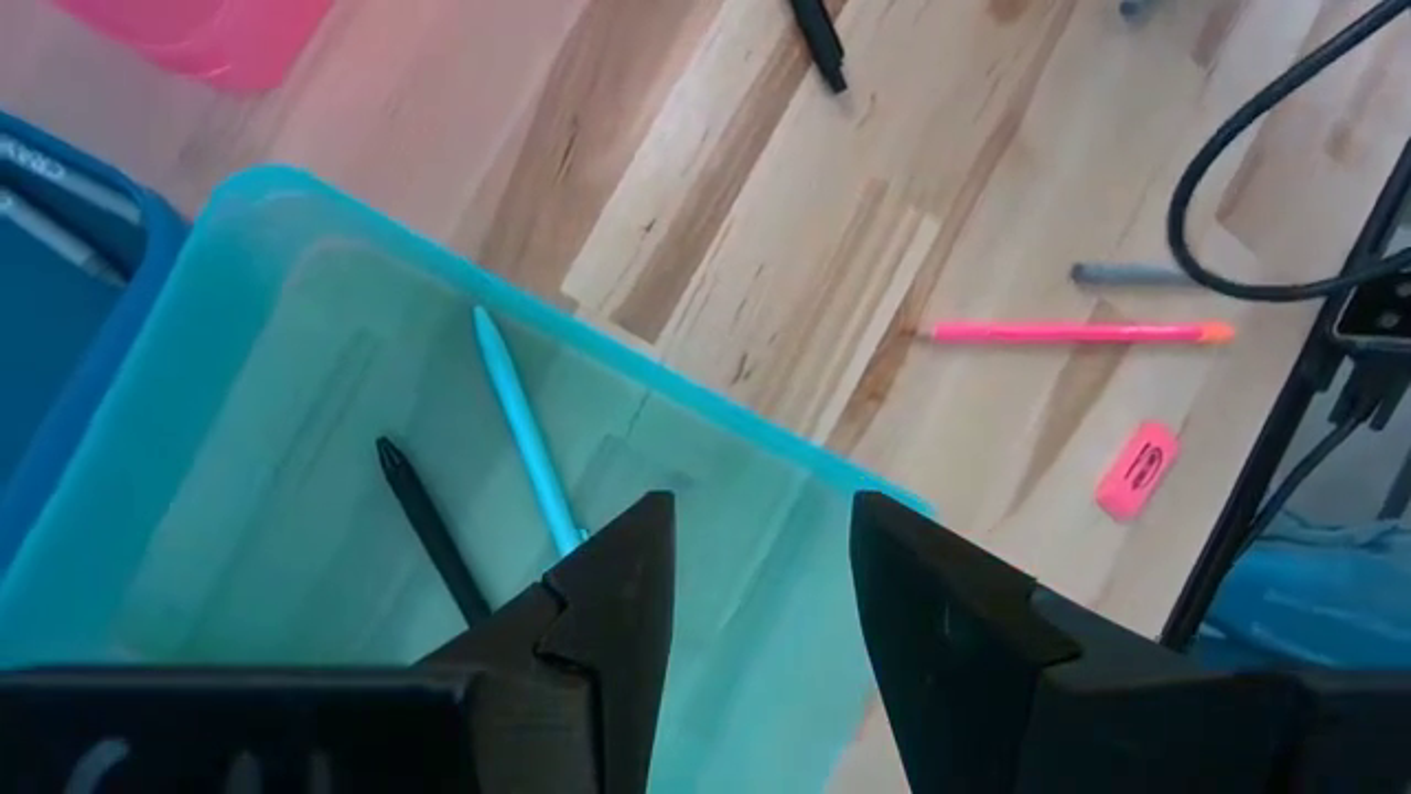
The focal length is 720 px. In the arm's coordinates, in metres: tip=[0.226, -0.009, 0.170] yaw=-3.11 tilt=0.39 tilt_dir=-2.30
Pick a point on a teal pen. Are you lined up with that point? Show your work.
Teal pen: at (525, 433)
Spot straight below the gripper: (610, 420)
Gap right in the image ≈ -0.034 m
Gap up in the image ≈ -0.004 m
Image right, in the arm's axes = (cos(yaw), sin(yaw)) = (cos(-3.11), sin(-3.11)) = (-1.000, -0.032)
Image up, in the arm's axes = (-sin(yaw), cos(yaw)) = (0.032, -1.000)
Move = gap right × image right + gap up × image up = -0.034 × (-1.000, -0.032) + (-0.004) × (0.032, -1.000) = (0.034, 0.005) m
Target = tip + move = (0.226, -0.009) + (0.034, 0.005) = (0.260, -0.004) m
Length of the move = √(0.034² + 0.005²) = 0.034 m
Lined up (within 0.02 m)? 0.034 ≥ 0.02, so no
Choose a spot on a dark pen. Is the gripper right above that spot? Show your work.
Dark pen: at (428, 526)
Spot straight below the gripper: (610, 420)
Gap right in the image ≈ -0.070 m
Gap up in the image ≈ -0.038 m
Image right, in the arm's axes = (cos(yaw), sin(yaw)) = (cos(-3.11), sin(-3.11)) = (-1.000, -0.032)
Image up, in the arm's axes = (-sin(yaw), cos(yaw)) = (0.032, -1.000)
Move = gap right × image right + gap up × image up = -0.070 × (-1.000, -0.032) + (-0.038) × (0.032, -1.000) = (0.069, 0.040) m
Target = tip + move = (0.226, -0.009) + (0.069, 0.040) = (0.295, 0.031) m
Length of the move = √(0.069² + 0.040²) = 0.080 m
Lined up (within 0.02 m)? 0.080 ≥ 0.02, so no
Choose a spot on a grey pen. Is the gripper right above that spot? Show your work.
Grey pen: at (31, 221)
Spot straight below the gripper: (610, 420)
Gap right in the image ≈ -0.188 m
Gap up in the image ≈ 0.070 m
Image right, in the arm's axes = (cos(yaw), sin(yaw)) = (cos(-3.11), sin(-3.11)) = (-1.000, -0.032)
Image up, in the arm's axes = (-sin(yaw), cos(yaw)) = (0.032, -1.000)
Move = gap right × image right + gap up × image up = -0.188 × (-1.000, -0.032) + 0.070 × (0.032, -1.000) = (0.190, -0.064) m
Target = tip + move = (0.226, -0.009) + (0.190, -0.064) = (0.416, -0.073) m
Length of the move = √(0.190² + (-0.064)²) = 0.200 m
Lined up (within 0.02 m)? 0.200 ≥ 0.02, so no
